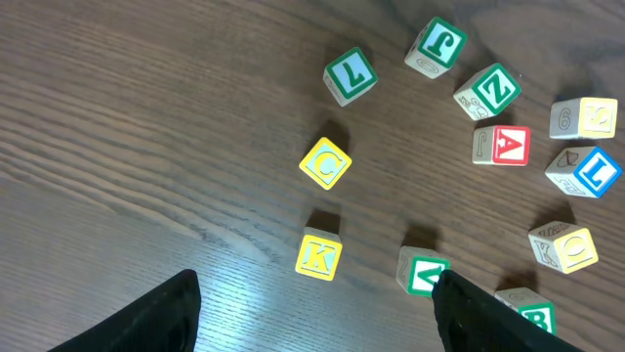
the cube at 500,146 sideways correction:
14.4 cm to the right
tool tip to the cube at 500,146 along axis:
15.9 cm
